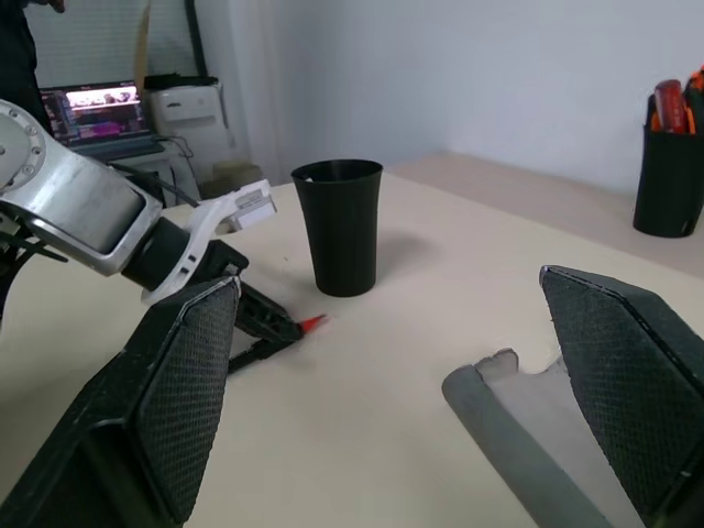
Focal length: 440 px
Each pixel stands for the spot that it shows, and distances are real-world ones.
How far is pixel (440, 145) away from pixel (59, 218)? Reply in plain English.
About 78.3 cm.

depth of pixel (297, 372)
Reply in plain English.
Its depth is about 31.8 cm.

How much more remote from the camera is pixel (306, 176) than pixel (523, 374)? Reply in plain English.
About 12.1 cm.

how far between pixel (519, 476) and pixel (306, 176)
Reply in plain English.
I'd say 30.2 cm.

For my depth test, please say which of pixel (59, 218) and pixel (440, 145) is the farther object. Reply in plain English.
That would be pixel (440, 145).

Say the depth of pixel (519, 476). Reply in plain English.
The camera is 22.1 cm from pixel (519, 476).

Pixel (297, 372) from pixel (242, 360), distance? Reply in plain English.
Estimated: 4.3 cm.

Along the viewing direction, how far away is pixel (242, 360)? Reply in plain English.
32.6 cm from the camera.

